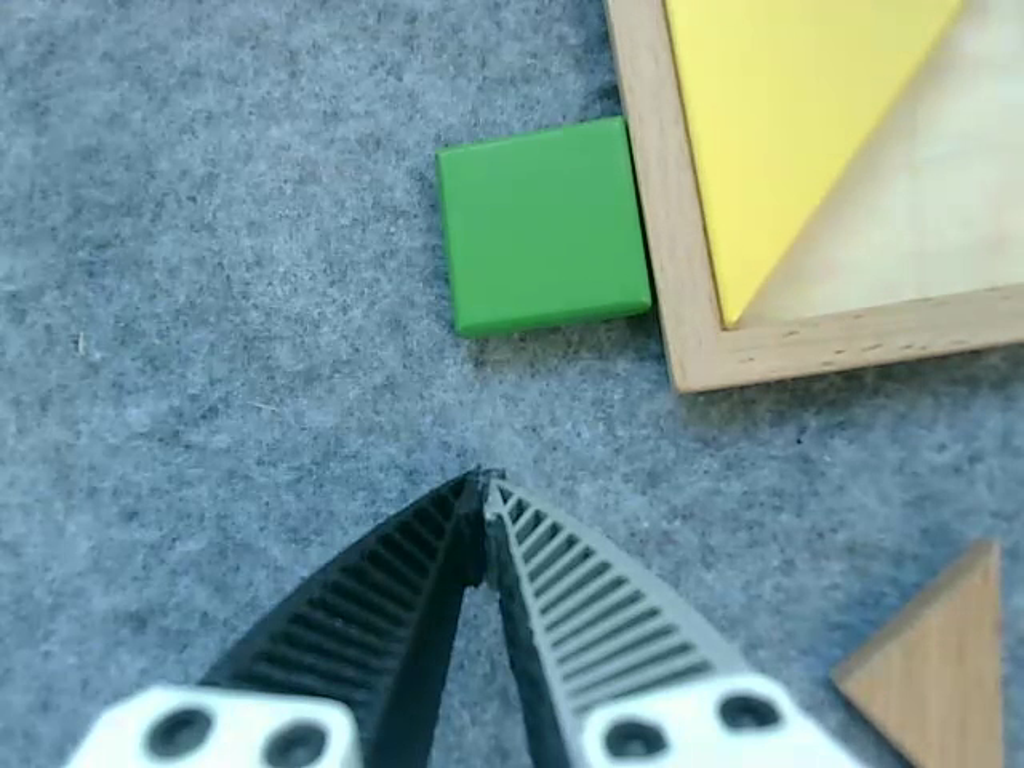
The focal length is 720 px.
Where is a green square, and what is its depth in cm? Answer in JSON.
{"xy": [544, 229], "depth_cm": 12.3}
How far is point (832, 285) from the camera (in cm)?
12.4
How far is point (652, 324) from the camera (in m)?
0.129
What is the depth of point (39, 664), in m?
0.139
